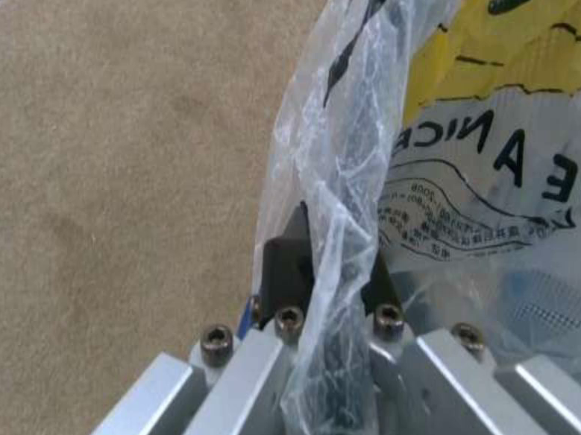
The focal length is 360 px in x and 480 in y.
(1) For point [128, 129] and point [418, 182], how much farther from the camera is the first, in m? A rough figure will do.
Solution: 0.27
(2) Measure point [579, 270] to point [418, 182], straight line. Measure in m. A rough figure will do.
Solution: 0.10
(3) Is point [464, 72] or is point [427, 173] the farther one from the camera?
Solution: point [427, 173]
(4) distance from camera to point [485, 92], in m? A rough figure will do.
Solution: 0.19
(5) Which lies at a shorter distance from the camera: point [558, 121] or point [579, 270]?
Solution: point [558, 121]
